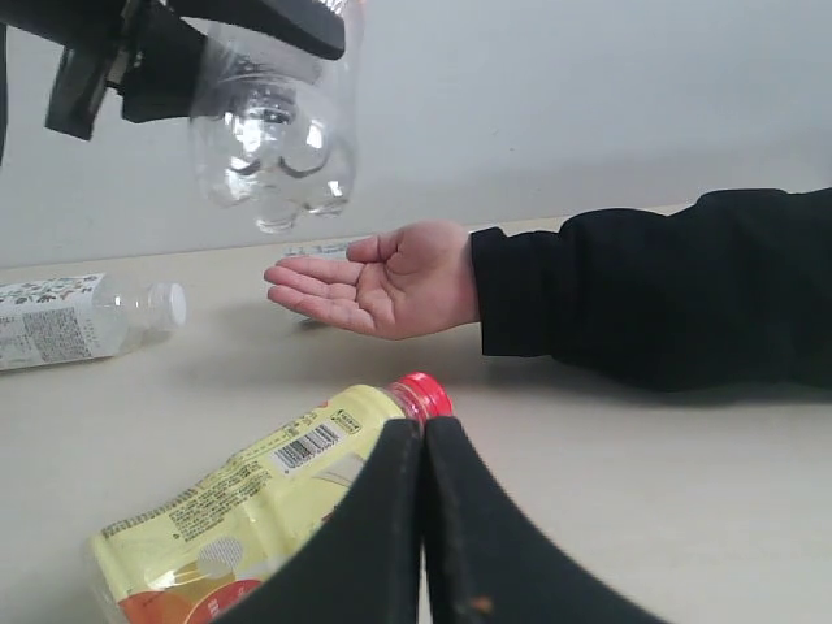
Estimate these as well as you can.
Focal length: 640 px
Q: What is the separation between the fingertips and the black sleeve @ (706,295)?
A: 284 millimetres
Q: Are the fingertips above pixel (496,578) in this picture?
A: yes
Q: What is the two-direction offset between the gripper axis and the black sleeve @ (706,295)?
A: right by 161 millimetres, down by 54 millimetres
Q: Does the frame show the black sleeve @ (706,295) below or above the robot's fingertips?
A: above
